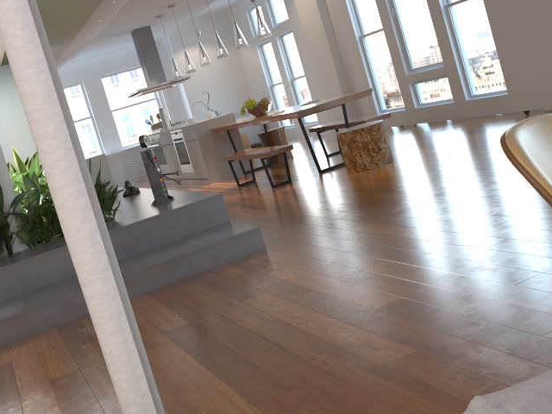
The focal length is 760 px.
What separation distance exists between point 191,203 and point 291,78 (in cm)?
818

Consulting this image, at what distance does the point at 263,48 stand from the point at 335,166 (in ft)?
21.6

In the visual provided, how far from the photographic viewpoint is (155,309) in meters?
4.28

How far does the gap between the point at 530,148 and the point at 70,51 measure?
9809mm

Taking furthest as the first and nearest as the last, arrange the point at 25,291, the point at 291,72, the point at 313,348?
the point at 291,72, the point at 25,291, the point at 313,348

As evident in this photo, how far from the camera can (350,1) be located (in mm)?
10744

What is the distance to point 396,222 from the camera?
4.71 metres

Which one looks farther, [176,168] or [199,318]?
[176,168]

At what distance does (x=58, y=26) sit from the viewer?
7.87 m

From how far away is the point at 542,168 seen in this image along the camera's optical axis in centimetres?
179

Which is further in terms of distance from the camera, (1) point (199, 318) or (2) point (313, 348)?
(1) point (199, 318)

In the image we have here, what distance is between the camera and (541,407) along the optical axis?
207cm

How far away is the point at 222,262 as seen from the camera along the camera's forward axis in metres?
4.96

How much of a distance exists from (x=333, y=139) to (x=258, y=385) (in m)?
8.95

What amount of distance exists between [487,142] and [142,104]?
9342mm

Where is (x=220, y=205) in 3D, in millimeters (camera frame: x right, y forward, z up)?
(-406, 5563, 10)

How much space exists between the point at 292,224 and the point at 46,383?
8.27 ft

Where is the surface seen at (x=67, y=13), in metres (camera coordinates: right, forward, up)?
(-2.04, 7.28, 1.89)

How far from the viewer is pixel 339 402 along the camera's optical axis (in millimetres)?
2441

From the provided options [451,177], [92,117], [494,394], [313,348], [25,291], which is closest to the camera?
[494,394]

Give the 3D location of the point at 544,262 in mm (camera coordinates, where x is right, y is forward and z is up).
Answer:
(1091, 3208, -223)

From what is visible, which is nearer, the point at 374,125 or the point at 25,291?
the point at 25,291

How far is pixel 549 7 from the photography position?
23.9 ft
